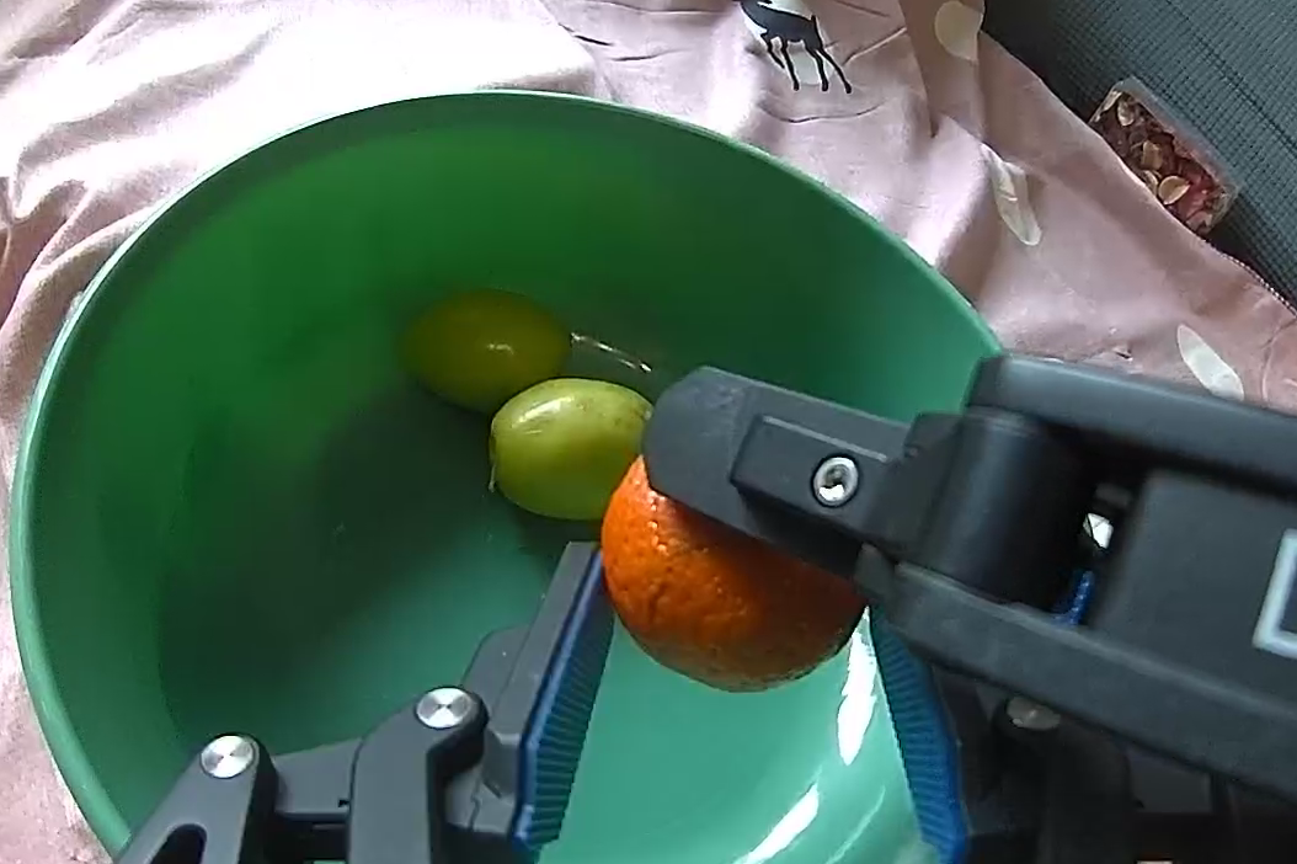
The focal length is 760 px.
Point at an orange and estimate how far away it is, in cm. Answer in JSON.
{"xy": [710, 602], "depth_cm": 9.6}
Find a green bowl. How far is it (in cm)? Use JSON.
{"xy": [259, 536], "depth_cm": 14.7}
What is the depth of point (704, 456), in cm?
9.6
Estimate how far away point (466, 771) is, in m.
0.07
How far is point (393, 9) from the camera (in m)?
0.31
